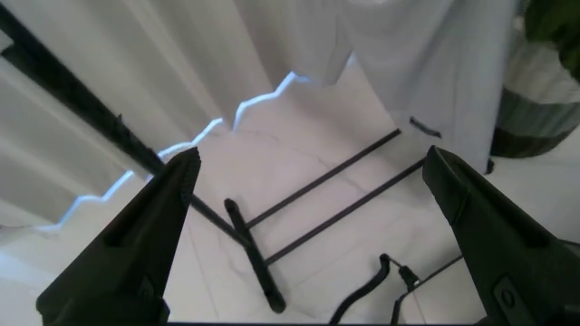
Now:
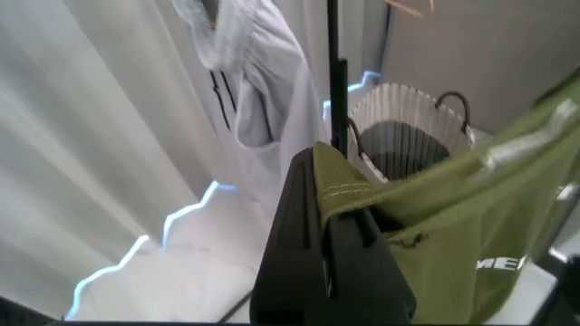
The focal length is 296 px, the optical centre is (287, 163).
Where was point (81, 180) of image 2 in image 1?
[160, 40]
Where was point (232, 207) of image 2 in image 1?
[308, 101]
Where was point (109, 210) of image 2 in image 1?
[186, 82]
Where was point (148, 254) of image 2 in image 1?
[219, 137]
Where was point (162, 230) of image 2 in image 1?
[234, 115]
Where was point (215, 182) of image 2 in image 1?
[292, 73]
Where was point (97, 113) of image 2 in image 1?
out of view
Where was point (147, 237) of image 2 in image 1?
[220, 120]
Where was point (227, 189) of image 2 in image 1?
[304, 83]
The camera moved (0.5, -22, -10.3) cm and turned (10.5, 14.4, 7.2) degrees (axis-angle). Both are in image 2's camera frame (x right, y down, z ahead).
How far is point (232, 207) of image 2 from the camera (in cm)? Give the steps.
In image 1: (308, 101)
Lens distortion: small
With the camera's turn undone = (308, 101) rotated by (-10.5, -14.4, -7.2) degrees = (229, 158)
Disparity in y = 158 − 207 = -49 px
Pixels from centre = 158 − 163 = -5 px
Depth = (focal length × move down − pixels from centre × move ahead) / disparity = (296 × (-22) − (-5) × (-10.3)) / (-49) = (-6512 − 51.5) / (-49) = -6563.5 / (-49) = 133.9 cm
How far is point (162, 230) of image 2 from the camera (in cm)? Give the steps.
In image 1: (234, 115)
Lens distortion: small
With the camera's turn undone = (234, 115) rotated by (-10.5, -14.4, -7.2) degrees = (150, 181)
Disparity in y = 181 − 230 = -49 px
Pixels from centre = 181 − 163 = 18 px
Depth = (focal length × move down − pixels from centre × move ahead) / disparity = (296 × (-22) − 18 × (-10.3)) / (-49) = (-6512 − (-185.4)) / (-49) = -6326.6 / (-49) = 129.1 cm
